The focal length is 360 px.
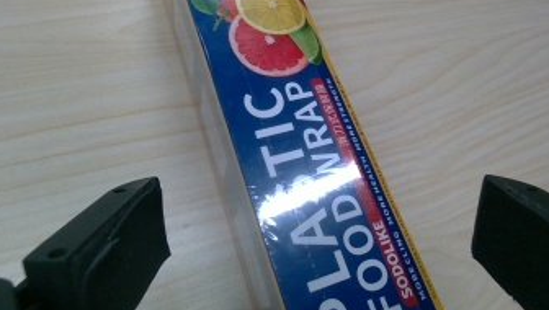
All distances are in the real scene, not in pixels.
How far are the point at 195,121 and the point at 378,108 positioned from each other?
0.339ft

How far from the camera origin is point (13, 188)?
0.479 feet

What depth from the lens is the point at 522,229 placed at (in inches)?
3.02

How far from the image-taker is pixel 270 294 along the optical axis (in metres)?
0.112

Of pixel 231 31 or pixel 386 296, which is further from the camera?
pixel 231 31

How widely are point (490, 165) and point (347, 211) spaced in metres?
0.142

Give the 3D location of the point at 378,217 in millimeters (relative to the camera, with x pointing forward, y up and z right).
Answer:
(114, -21, 34)

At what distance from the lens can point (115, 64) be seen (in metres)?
0.179

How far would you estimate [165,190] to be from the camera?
15.9 cm

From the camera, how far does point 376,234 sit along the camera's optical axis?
0.365 feet

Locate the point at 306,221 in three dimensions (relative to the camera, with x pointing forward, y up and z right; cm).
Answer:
(10.9, -2.1, 1.0)

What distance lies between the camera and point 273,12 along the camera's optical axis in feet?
0.468

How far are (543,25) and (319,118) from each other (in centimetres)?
26.6

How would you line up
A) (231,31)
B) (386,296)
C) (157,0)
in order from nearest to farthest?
(386,296) < (231,31) < (157,0)

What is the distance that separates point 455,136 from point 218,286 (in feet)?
0.527

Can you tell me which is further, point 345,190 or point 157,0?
point 157,0

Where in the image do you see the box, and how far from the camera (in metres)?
[298, 137], 0.121 metres

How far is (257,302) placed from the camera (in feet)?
0.451
